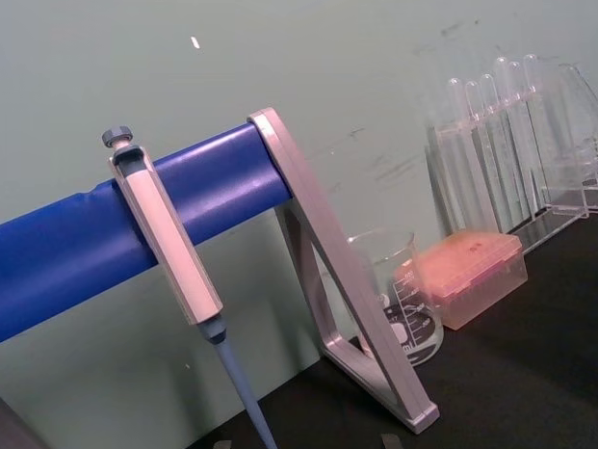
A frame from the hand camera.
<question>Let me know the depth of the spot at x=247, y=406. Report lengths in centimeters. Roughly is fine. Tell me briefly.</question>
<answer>The spot at x=247, y=406 has a depth from the camera of 27 centimeters.</answer>
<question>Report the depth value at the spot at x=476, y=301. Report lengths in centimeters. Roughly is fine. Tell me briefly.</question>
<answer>The spot at x=476, y=301 appears at a camera distance of 47 centimeters.</answer>
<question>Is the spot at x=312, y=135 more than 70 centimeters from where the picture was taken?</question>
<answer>no</answer>
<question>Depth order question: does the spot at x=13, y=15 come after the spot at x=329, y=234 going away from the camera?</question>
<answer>yes</answer>
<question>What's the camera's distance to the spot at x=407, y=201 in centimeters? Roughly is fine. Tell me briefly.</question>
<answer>In camera coordinates, the spot at x=407, y=201 has a depth of 56 centimeters.</answer>
